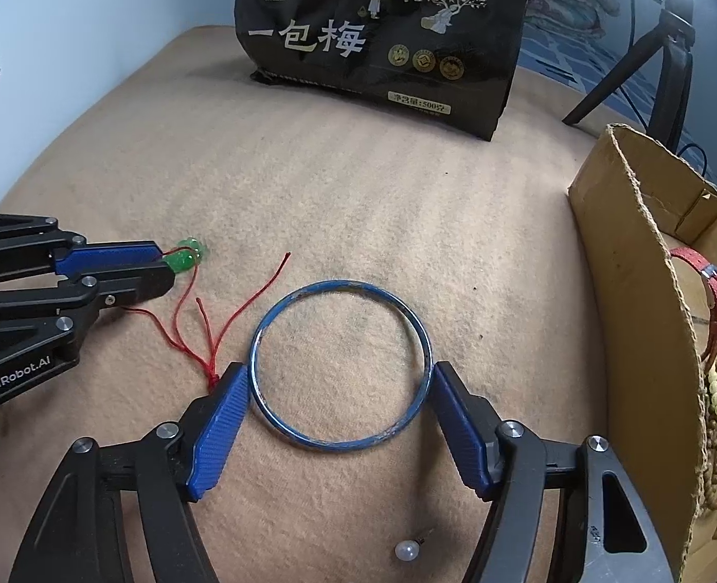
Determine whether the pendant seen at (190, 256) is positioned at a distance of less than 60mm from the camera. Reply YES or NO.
NO

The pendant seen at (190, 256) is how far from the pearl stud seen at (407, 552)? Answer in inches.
About 6.2in

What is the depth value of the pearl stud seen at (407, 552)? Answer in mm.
About 80mm

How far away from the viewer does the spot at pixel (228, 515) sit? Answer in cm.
About 8.8cm

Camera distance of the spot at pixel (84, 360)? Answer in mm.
About 112mm

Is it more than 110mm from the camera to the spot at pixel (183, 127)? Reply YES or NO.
YES

